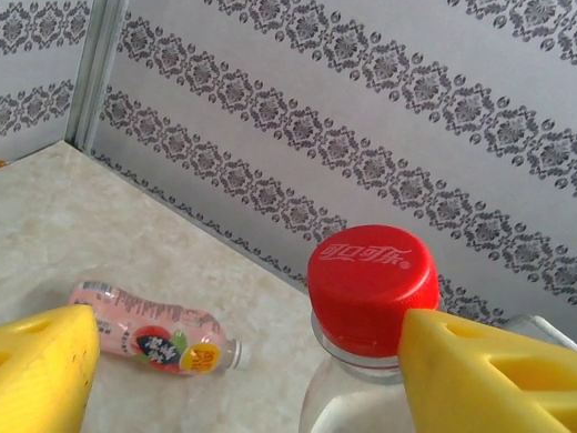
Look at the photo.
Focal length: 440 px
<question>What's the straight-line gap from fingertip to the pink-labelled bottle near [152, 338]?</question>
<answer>39.2 centimeters</answer>
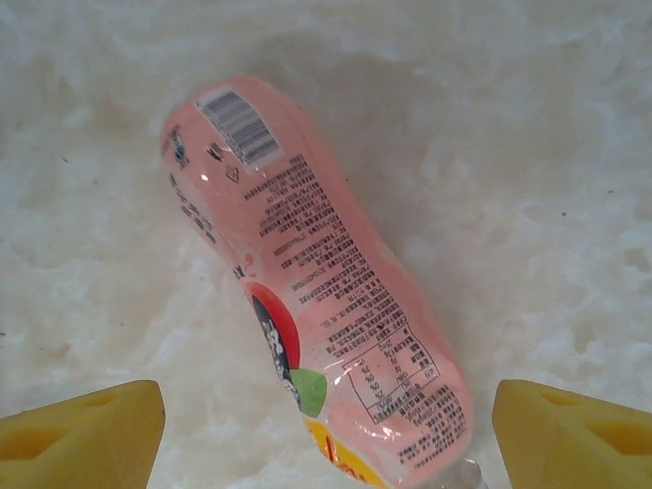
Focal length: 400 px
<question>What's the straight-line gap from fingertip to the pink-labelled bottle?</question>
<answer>6.0 centimeters</answer>
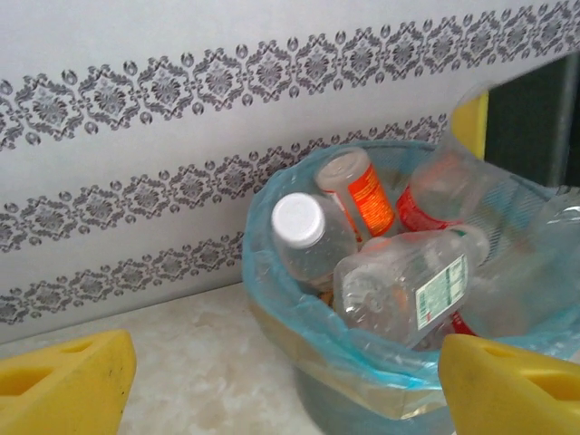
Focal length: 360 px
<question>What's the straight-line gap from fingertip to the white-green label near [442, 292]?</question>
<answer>19.4 centimeters</answer>
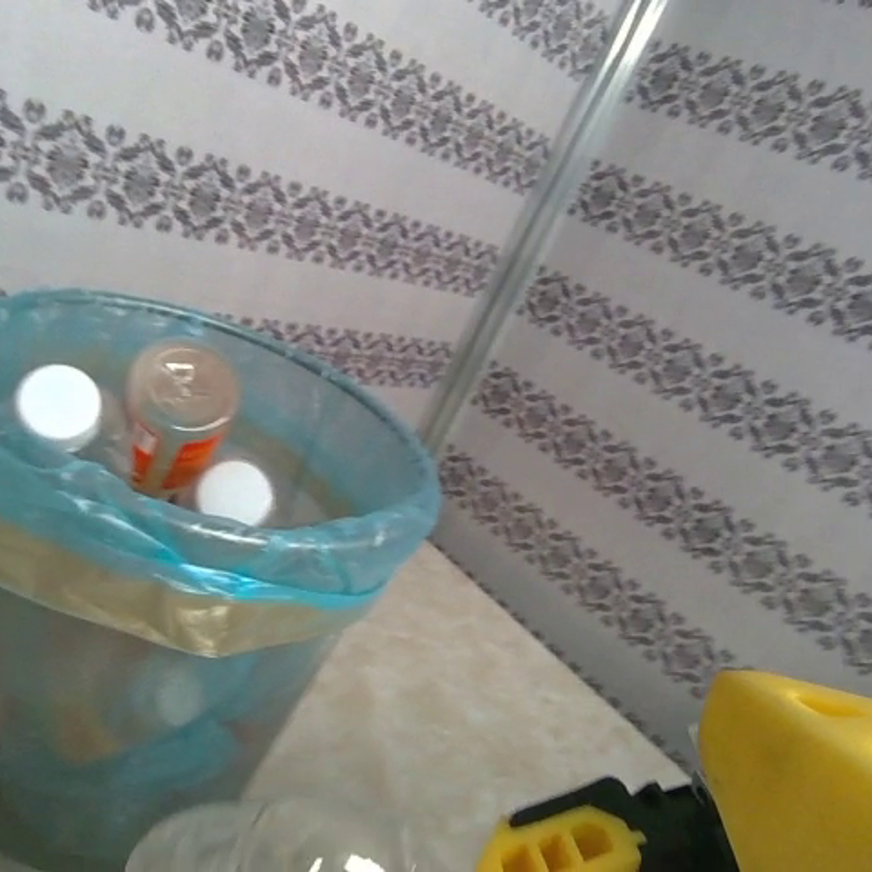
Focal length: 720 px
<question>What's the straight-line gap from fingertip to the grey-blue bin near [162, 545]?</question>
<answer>19.6 centimeters</answer>
